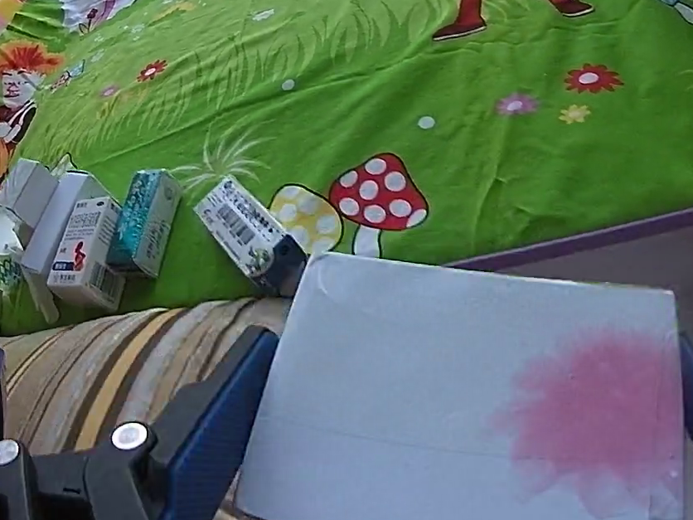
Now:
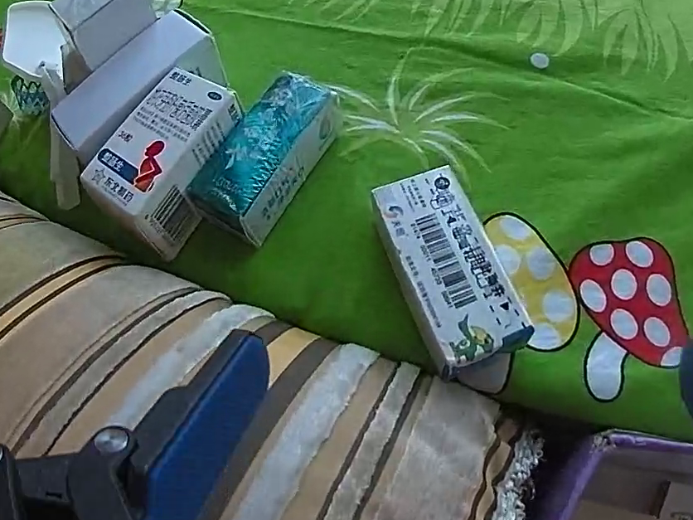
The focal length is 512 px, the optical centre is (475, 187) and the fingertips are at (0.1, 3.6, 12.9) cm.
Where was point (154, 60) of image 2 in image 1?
[65, 203]
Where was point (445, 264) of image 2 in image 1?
[236, 225]
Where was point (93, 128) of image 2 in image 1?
[45, 257]
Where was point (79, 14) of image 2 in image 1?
[12, 197]
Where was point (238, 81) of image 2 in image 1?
[122, 196]
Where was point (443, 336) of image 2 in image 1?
[244, 264]
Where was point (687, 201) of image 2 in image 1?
[406, 116]
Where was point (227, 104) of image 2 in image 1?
[108, 205]
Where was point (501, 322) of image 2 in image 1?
[269, 240]
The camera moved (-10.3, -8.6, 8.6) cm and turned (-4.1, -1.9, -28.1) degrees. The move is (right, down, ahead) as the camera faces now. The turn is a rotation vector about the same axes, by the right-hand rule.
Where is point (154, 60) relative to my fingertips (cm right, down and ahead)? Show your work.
In image 1: (65, 203)
Lens distortion: too large to triangulate
Depth by eye ≈ 19.4 cm
Right of the camera ≈ -14.6 cm
Down from the camera ≈ -5.8 cm
From the fingertips = (right, down, depth) − fingertips = (-14.6, -5.8, 19.4) − (0.1, 3.6, 12.9) = (-14.7, -9.4, 6.5) cm
Would closing now pinch that exact spot? no
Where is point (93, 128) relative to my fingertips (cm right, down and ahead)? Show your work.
In image 1: (45, 257)
Lens distortion: too large to triangulate
Depth by eye ≈ 17.2 cm
Right of the camera ≈ -16.3 cm
Down from the camera ≈ -2.5 cm
From the fingertips = (right, down, depth) − fingertips = (-16.3, -2.5, 17.2) − (0.1, 3.6, 12.9) = (-16.4, -6.1, 4.3) cm
Would closing now pinch that exact spot? no
